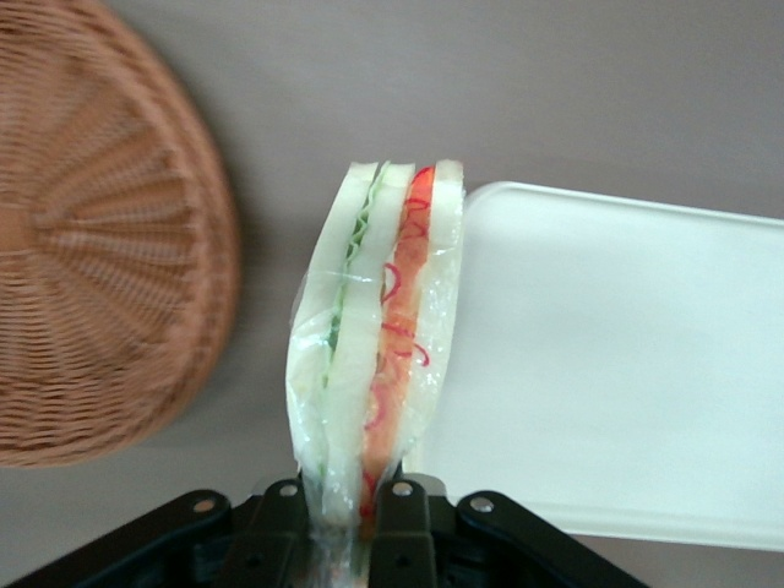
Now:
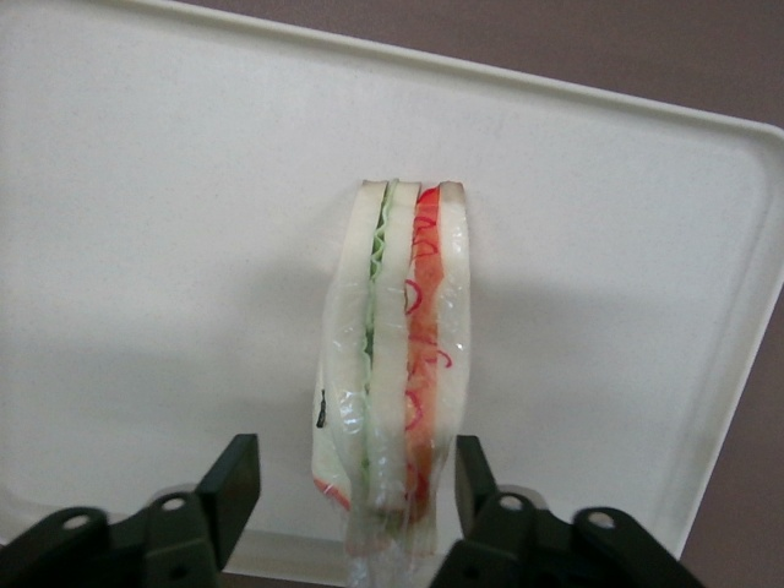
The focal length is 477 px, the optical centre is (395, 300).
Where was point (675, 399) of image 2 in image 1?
out of view
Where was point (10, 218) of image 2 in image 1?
[466, 320]
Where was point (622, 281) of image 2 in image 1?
out of view
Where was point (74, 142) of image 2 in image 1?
[514, 273]
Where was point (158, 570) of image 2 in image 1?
on the gripper
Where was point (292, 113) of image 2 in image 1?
[655, 249]
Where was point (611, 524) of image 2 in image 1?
on the gripper
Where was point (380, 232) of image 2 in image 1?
moved
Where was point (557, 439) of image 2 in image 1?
out of view
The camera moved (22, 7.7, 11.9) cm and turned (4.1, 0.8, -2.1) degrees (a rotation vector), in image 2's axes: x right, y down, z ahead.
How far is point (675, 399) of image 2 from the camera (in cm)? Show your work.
In image 1: out of view, so can't triangulate
Depth by eye ≈ 24.7 cm
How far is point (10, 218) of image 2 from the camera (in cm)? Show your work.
In image 1: (466, 320)
Lens distortion: small
Without the rotation = (466, 320) rotated by (-4.1, -0.8, 2.1) degrees = (458, 357)
Disparity in x = 458 − 10 = 448 px
Pixels from centre = 458 − 395 = 63 px
Depth = (focal length × move right − pixels from centre × move ahead) / disparity = (477 × 22 − 63 × 11.9) / 448 = (10494 − 749.7) / 448 = 9744.3 / 448 = 21.8 cm
